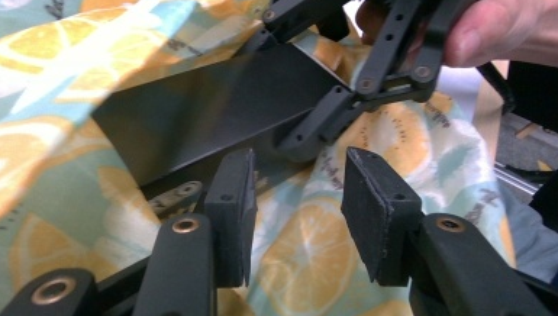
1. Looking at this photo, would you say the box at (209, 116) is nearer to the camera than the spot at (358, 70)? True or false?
True.
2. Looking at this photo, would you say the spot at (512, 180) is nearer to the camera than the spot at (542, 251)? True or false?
False.
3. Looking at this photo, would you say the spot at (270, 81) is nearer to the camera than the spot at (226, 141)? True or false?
False.
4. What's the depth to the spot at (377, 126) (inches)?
6.2
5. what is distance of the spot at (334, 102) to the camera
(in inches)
5.6
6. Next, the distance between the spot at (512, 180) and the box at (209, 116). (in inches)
50.0
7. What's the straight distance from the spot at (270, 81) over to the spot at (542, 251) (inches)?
13.1
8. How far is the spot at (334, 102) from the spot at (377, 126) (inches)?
1.2
